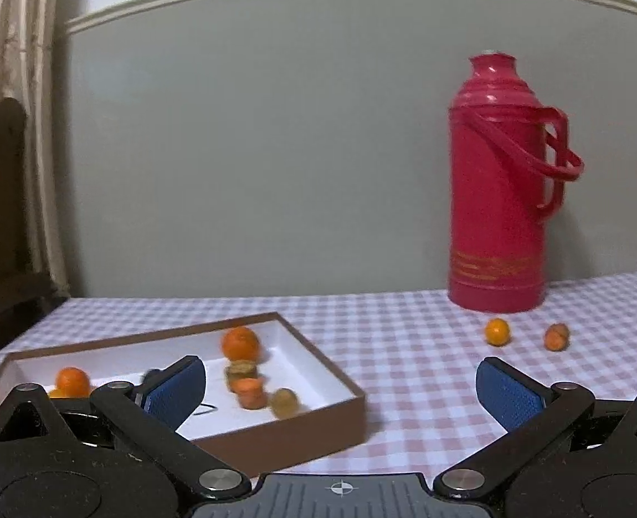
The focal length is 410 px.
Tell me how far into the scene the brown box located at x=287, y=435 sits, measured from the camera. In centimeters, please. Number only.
27.2
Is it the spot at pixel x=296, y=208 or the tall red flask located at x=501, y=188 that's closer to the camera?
tall red flask located at x=501, y=188
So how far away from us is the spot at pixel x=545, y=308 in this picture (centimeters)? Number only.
53.5
